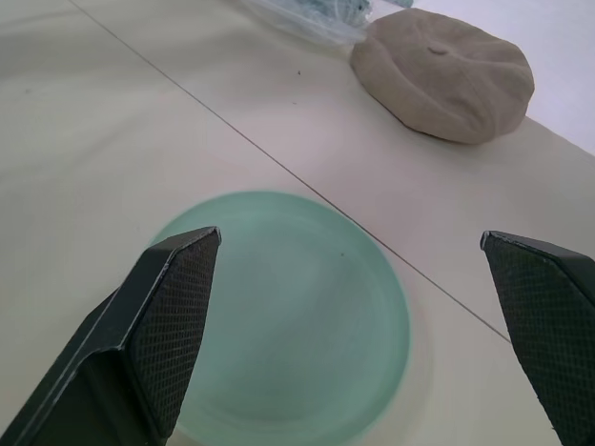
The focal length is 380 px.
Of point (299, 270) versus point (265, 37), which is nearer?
point (299, 270)

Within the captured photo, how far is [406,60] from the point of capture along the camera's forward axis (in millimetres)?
482

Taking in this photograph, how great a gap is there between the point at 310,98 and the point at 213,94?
0.125 metres

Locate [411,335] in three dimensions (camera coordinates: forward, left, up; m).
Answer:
(0.299, -0.091, -0.090)

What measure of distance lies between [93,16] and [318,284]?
17.92 inches

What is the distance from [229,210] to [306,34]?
0.351 meters

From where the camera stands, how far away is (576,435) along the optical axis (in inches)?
2.67

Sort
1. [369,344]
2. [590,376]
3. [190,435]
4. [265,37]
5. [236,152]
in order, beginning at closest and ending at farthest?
[590,376] < [190,435] < [369,344] < [236,152] < [265,37]

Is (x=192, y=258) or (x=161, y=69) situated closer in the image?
(x=192, y=258)

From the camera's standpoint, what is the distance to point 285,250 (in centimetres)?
31.7

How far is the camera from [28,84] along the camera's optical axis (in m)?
0.380

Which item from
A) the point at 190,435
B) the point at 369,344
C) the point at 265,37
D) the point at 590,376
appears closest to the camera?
the point at 590,376

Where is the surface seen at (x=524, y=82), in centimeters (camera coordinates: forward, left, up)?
(44.2, -27.0, 16.7)

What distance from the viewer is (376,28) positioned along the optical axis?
512 mm

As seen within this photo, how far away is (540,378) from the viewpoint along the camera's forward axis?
7.8 cm

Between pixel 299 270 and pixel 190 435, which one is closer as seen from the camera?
pixel 190 435

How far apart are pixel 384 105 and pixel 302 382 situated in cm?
37.9

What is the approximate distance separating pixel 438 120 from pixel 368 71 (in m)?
0.117

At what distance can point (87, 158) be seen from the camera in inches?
13.27

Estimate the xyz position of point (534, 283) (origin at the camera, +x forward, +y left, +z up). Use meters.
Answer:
(0.079, -0.050, -0.013)

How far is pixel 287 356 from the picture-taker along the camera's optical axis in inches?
10.15

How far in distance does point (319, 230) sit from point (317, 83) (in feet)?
0.877

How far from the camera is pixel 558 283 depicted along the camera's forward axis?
0.235ft
